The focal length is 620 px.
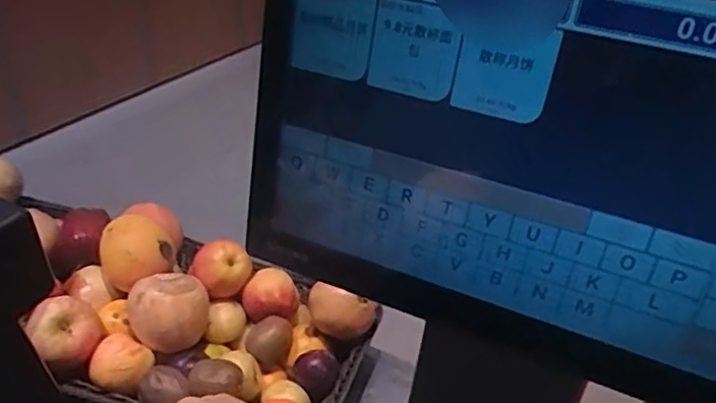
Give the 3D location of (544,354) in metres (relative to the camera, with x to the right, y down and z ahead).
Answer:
(0.131, 0.108, 0.436)

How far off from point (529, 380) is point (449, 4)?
414 mm

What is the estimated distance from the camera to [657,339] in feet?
1.167

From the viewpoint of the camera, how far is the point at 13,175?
1050mm

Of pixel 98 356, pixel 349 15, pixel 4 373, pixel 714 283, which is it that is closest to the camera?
pixel 714 283

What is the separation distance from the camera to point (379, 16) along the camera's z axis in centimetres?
37.9

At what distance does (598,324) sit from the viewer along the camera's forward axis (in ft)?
1.211

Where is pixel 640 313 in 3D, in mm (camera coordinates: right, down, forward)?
(161, 64, 355)

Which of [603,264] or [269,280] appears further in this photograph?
[269,280]

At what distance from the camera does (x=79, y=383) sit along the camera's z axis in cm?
68.6

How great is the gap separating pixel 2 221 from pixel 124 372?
0.271m

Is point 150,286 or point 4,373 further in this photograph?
point 150,286

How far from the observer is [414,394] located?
57.1cm

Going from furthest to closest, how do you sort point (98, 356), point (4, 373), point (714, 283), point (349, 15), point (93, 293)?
point (93, 293) → point (98, 356) → point (4, 373) → point (349, 15) → point (714, 283)

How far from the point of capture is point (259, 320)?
78.3 centimetres

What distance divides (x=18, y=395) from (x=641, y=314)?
559 millimetres

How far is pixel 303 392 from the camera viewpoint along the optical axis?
69.8cm

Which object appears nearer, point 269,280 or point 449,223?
point 449,223

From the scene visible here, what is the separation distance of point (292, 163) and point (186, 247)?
530 millimetres

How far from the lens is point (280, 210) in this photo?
433mm

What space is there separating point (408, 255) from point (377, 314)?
15.41 inches

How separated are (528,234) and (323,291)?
0.436 meters

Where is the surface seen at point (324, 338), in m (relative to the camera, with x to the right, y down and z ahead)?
(-0.041, 0.172, 0.779)
